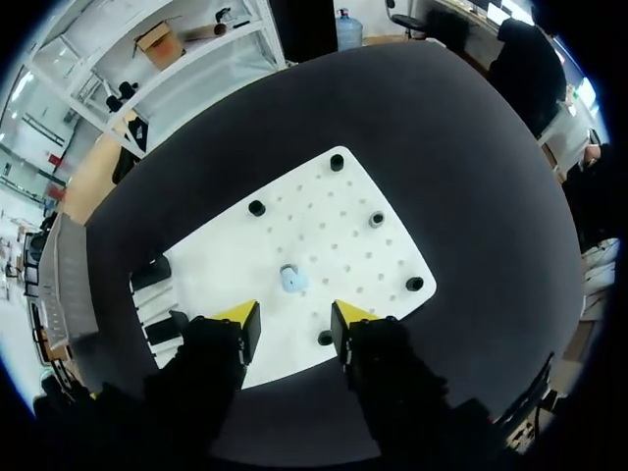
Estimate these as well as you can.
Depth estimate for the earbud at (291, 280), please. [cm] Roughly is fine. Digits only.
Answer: 15
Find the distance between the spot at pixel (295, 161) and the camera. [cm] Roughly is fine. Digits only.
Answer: 20
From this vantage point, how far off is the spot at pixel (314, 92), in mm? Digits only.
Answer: 219
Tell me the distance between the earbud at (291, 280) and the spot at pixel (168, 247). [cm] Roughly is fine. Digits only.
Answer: 15
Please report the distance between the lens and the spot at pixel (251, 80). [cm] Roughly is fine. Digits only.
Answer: 109
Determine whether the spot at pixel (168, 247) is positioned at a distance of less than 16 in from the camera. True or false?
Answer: true
